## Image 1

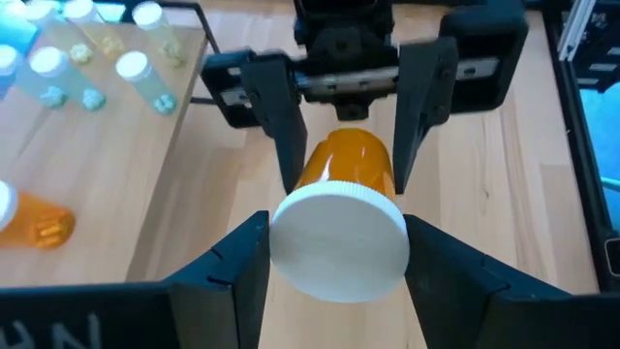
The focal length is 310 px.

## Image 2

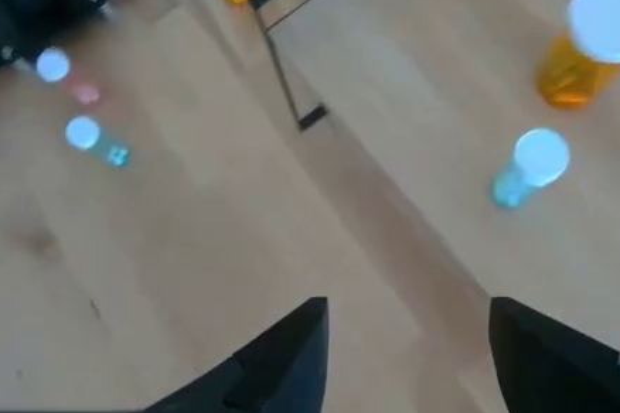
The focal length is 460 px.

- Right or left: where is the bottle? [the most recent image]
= right
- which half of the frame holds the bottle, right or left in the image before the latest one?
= left
